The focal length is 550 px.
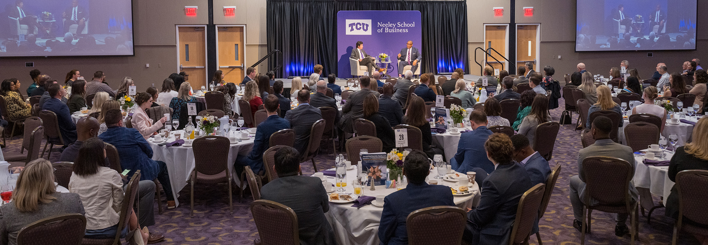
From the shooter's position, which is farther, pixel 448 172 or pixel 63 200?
pixel 448 172

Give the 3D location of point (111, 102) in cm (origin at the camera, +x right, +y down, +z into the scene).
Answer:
(-270, -22, 608)

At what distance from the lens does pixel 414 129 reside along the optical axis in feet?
19.8

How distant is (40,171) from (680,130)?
7.36 meters

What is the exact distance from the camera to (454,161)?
5180 millimetres

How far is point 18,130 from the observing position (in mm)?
10477

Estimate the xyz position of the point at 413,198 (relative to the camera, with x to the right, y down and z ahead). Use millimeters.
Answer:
(359, 456, 3270)

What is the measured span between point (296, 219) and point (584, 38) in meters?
17.1

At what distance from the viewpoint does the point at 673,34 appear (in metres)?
18.2

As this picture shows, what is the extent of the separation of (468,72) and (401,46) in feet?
8.39

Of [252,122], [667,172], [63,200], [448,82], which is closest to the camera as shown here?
[63,200]

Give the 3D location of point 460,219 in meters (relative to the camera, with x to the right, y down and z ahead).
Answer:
(0.62, 0.57, 3.20)

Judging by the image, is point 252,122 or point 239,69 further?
point 239,69

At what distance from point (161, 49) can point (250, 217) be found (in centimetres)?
1193

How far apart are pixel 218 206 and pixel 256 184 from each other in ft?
7.53

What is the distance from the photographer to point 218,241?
4.93 metres

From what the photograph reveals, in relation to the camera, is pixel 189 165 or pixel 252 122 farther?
pixel 252 122

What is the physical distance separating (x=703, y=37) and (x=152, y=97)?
18432 millimetres

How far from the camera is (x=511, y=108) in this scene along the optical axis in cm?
865

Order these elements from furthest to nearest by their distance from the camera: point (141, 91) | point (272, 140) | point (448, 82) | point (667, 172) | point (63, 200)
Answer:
point (141, 91), point (448, 82), point (272, 140), point (667, 172), point (63, 200)

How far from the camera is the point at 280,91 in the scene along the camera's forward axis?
27.6 ft

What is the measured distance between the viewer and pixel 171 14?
52.6 ft

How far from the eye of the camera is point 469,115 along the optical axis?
7.59 m
